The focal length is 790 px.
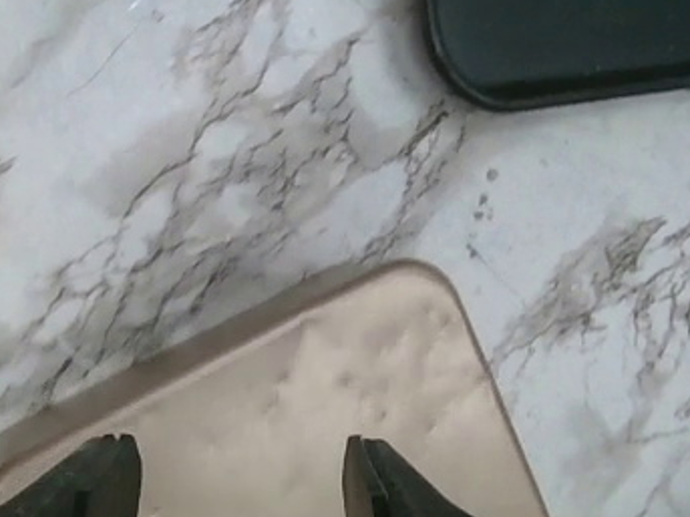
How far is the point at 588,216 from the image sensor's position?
1.287ft

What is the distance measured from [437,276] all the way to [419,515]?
195 millimetres

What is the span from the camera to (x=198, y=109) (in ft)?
1.040

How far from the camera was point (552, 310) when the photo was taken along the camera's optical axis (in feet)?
1.257

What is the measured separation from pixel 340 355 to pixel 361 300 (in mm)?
20

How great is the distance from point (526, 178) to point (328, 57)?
10.8cm

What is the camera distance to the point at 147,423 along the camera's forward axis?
0.798 ft

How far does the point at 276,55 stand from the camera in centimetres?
33.1

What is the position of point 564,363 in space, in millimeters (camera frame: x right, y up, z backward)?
(105, -51, -386)

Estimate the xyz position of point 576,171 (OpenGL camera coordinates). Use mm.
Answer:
(108, 39, -390)

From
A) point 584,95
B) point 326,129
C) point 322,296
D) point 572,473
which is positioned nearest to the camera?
point 322,296

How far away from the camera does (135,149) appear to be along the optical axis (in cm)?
30.7

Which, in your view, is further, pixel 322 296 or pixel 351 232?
pixel 351 232

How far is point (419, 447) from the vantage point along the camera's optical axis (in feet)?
0.923

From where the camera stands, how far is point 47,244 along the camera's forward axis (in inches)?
11.52

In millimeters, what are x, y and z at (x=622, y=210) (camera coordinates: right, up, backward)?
(134, 22, -400)

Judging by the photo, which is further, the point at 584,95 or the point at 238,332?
the point at 584,95

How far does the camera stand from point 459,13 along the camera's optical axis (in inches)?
14.27

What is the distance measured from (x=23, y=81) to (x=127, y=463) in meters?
0.198

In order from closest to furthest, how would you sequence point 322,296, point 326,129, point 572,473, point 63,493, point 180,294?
point 63,493 → point 322,296 → point 180,294 → point 326,129 → point 572,473

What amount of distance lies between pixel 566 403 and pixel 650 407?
5.3 centimetres

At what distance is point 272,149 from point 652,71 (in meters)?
0.192

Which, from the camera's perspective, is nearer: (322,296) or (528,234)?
(322,296)
